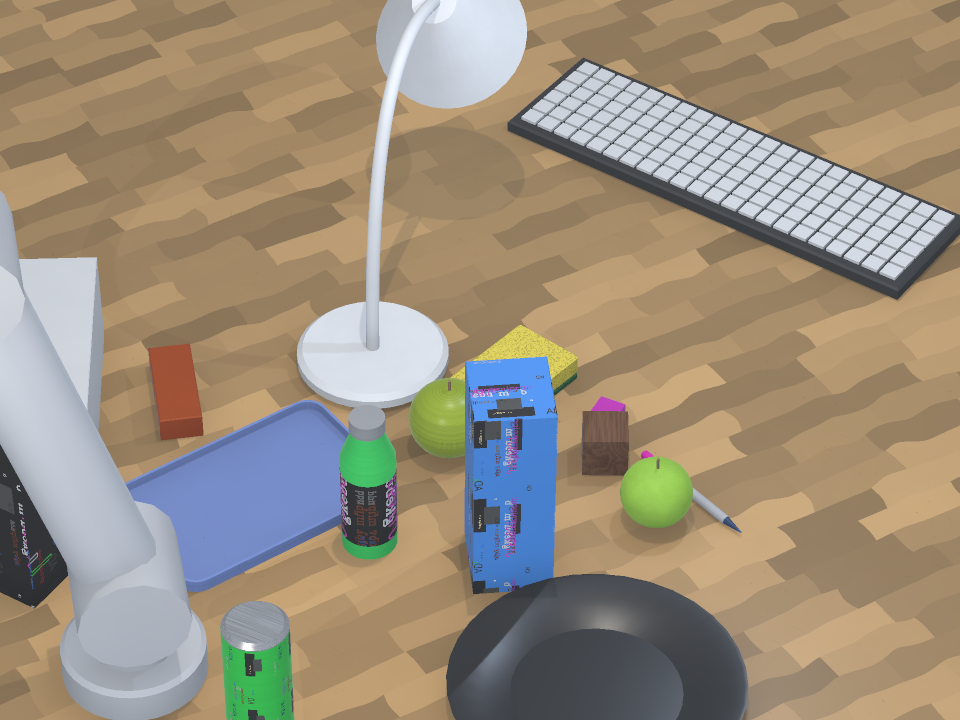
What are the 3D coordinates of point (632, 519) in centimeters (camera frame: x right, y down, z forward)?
(12.8, 13.4, 278.8)

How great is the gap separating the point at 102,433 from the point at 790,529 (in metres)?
0.602

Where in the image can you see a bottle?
[368,486]

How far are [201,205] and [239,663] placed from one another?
0.712 meters

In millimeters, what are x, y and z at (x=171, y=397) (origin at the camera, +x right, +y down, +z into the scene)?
(-268, 33, 2882)

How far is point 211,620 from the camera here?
8.903 ft

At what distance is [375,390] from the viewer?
2899 mm

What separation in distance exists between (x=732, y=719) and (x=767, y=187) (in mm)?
677

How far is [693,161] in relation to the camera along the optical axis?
314.7 cm

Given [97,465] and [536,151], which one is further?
[536,151]

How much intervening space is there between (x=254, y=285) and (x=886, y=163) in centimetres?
62.4

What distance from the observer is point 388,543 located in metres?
2.764

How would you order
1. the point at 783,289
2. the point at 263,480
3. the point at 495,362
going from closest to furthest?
1. the point at 495,362
2. the point at 263,480
3. the point at 783,289

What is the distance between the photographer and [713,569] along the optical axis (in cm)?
276.1

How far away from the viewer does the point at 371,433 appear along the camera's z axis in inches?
105.70

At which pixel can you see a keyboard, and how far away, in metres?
(739, 177), 3.129 metres

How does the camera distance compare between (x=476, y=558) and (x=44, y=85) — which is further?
(x=44, y=85)

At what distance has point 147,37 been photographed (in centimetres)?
332.2

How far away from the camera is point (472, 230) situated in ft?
10.153
